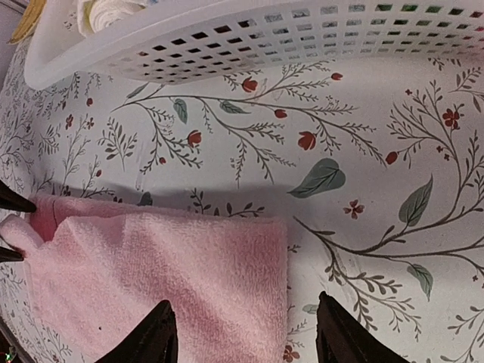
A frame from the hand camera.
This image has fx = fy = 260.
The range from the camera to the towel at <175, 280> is 14.6 centimetres.
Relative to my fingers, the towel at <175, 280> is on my left.
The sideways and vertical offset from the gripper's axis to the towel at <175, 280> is 4.3 centimetres left and 3.1 centimetres down.
